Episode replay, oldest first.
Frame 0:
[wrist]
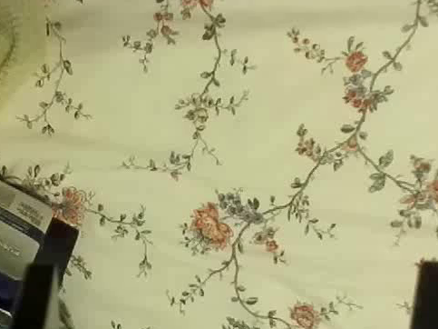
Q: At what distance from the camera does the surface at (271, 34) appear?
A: About 50.1 centimeters.
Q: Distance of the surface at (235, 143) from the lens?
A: About 51.5 centimeters.
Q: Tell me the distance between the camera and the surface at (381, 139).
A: About 52.3 centimeters.
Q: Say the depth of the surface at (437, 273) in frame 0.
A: About 15.9 centimeters.
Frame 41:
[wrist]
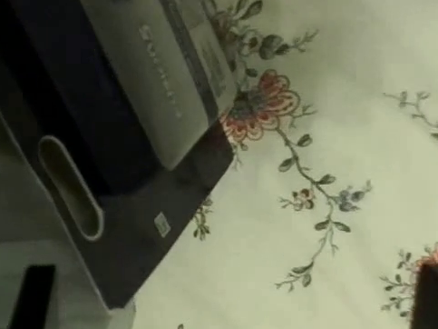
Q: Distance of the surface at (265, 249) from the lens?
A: About 29.5 centimeters.
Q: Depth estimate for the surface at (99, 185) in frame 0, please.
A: About 51.3 centimeters.
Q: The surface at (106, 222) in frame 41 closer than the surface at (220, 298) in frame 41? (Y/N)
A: Y.
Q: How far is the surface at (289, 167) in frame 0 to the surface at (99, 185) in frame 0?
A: About 14.7 centimeters.
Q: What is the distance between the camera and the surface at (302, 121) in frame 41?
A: About 28.5 centimeters.
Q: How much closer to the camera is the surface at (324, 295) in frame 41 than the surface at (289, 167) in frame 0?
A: 22.4 centimeters.
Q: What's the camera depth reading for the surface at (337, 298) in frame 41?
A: About 29.9 centimeters.
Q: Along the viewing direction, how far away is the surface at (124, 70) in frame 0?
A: About 49.6 centimeters.
